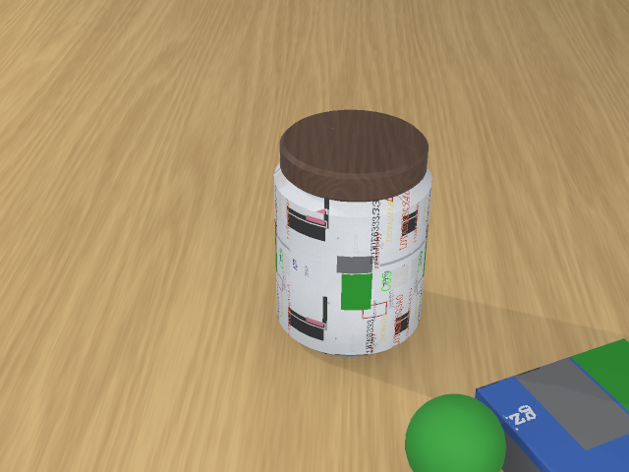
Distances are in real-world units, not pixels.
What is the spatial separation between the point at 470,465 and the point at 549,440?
0.129ft

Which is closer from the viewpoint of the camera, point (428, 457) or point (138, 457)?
point (428, 457)

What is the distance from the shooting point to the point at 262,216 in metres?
0.575

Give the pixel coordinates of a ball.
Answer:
(455, 437)

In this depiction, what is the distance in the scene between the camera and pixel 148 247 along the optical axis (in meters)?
0.544

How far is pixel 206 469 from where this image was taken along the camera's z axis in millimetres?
395

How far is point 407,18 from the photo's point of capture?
89.8 cm

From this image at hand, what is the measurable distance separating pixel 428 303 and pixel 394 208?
105 millimetres

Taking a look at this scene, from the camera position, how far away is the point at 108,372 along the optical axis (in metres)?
0.448

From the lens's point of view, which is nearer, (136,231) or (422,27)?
(136,231)

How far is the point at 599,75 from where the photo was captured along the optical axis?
30.57 inches

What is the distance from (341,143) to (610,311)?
18.8 centimetres

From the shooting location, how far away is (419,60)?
80.3 cm

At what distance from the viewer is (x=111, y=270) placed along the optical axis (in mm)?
523

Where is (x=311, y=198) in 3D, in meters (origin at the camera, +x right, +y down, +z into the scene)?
(-0.002, -0.018, 0.413)

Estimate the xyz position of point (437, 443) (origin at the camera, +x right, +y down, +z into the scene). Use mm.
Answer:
(50, 85, 361)

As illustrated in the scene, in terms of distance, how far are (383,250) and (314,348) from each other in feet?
0.230

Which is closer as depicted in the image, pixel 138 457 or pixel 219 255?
pixel 138 457
